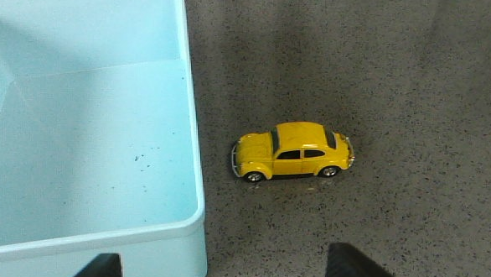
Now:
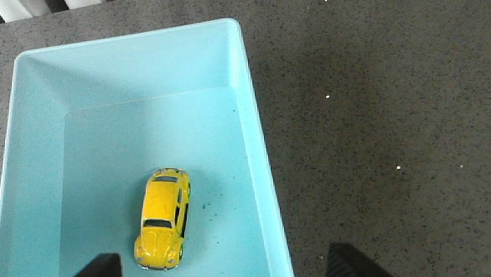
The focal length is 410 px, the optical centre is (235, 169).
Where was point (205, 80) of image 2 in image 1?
[155, 49]
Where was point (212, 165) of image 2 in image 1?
[153, 126]
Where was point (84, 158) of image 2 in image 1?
[20, 119]
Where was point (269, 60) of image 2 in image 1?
[224, 40]
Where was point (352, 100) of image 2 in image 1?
[304, 71]
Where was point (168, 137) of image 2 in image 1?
[112, 102]
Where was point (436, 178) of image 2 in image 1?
[390, 135]
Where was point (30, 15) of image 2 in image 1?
hidden
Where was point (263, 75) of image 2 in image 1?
[217, 53]
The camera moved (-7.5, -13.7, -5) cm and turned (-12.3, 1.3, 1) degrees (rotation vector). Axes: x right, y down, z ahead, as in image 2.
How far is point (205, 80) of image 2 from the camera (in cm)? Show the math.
Match in image 1: (155, 49)
Lens distortion: small
With the camera's turn undone = (155, 49) rotated by (12.3, -1.3, -1) degrees = (134, -54)
Shift in y = -54 − 80 = -134 px
Pixels from centre = -54 − 169 = -223 px
Depth = (focal length × move down − pixels from centre × move ahead) / shift = (410 × (-13.7) − (-223) × (-5)) / (-134) = (-5617 − 1115) / (-134) = -6732 / (-134) = 50.2 cm
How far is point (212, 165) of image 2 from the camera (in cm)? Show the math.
Match in image 1: (153, 126)
Lens distortion: small
With the camera's turn undone = (153, 126) rotated by (12.3, -1.3, -1) degrees = (138, 35)
Shift in y = 35 − 165 = -130 px
Pixels from centre = 35 − 169 = -134 px
Depth = (focal length × move down − pixels from centre × move ahead) / shift = (410 × (-13.7) − (-134) × (-5)) / (-130) = (-5617 − 670) / (-130) = -6287 / (-130) = 48.4 cm
